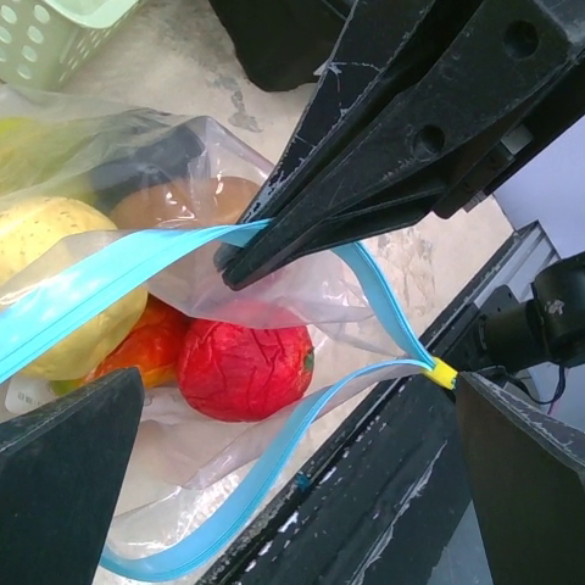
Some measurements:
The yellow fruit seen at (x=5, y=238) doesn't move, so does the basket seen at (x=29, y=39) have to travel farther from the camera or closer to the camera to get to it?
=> Closer
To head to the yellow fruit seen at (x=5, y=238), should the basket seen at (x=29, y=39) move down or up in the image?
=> Down
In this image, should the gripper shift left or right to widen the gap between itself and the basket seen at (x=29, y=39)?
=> Right
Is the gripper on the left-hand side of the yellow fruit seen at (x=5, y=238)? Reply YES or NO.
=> NO
